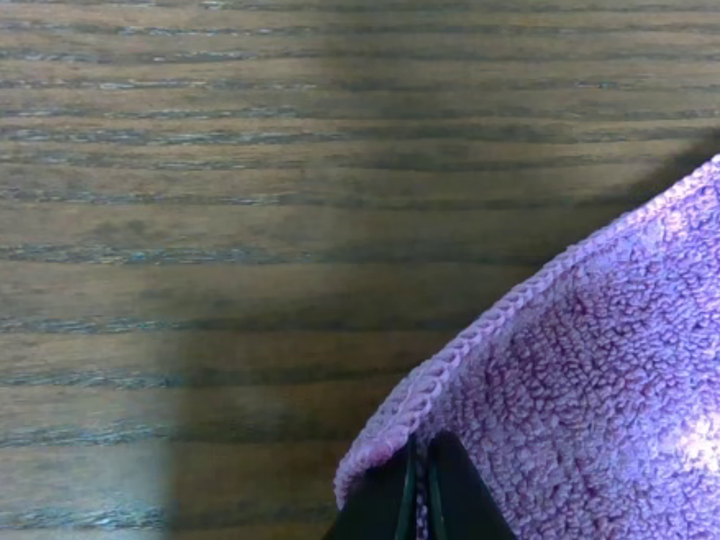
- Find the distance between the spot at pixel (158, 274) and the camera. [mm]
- I'd estimate 104 mm.
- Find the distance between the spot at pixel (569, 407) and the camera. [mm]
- I'd estimate 98 mm.
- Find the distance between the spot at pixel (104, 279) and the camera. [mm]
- I'd estimate 104 mm.
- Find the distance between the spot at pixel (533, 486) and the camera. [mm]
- I'd estimate 96 mm.
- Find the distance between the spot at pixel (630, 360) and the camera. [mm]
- I'd estimate 99 mm.
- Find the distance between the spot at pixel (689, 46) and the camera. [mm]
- I'd estimate 116 mm.
